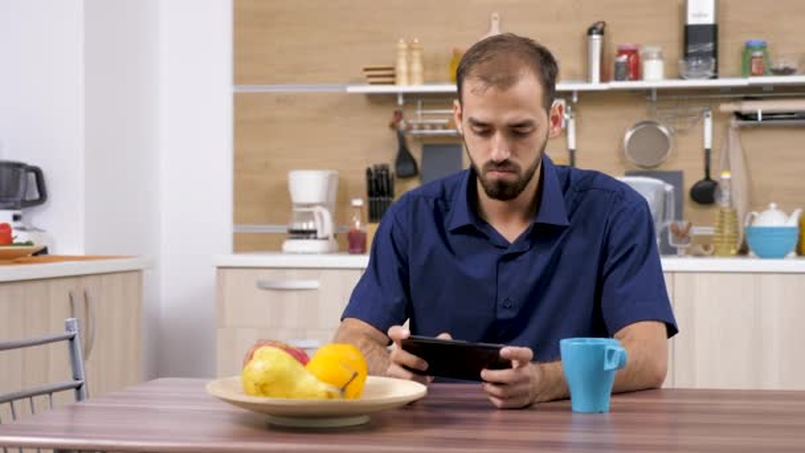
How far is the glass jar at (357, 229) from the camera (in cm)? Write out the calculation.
Opposite edges: (357, 197), (357, 254)
Physical size ≈ 19.8 cm
Apparent size = 254 - 197 = 57 px
Focal length ≈ 1150 px
Depth = focal length × physical size / apparent size = 1150 × 19.8 / 57 = 399.5 cm
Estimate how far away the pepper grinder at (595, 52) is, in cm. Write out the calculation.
Opposite edges: (597, 20), (593, 83)
Physical size ≈ 22.1 cm
Apparent size = √((597 - 593)² + (83 - 20)²) = 63 px
Depth = focal length × physical size / apparent size = 1150 × 22.1 / 63 = 403.4 cm
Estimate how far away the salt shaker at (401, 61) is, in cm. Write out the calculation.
Opposite edges: (401, 38), (401, 85)
Physical size ≈ 17.1 cm
Apparent size = 85 - 38 = 47 px
Depth = focal length × physical size / apparent size = 1150 × 17.1 / 47 = 418.4 cm
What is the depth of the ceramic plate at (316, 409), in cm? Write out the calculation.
Opposite edges: (209, 393), (427, 393)
Physical size ≈ 25.0 cm
Apparent size = 427 - 209 = 218 px
Depth = focal length × physical size / apparent size = 1150 × 25.0 / 218 = 131.9 cm
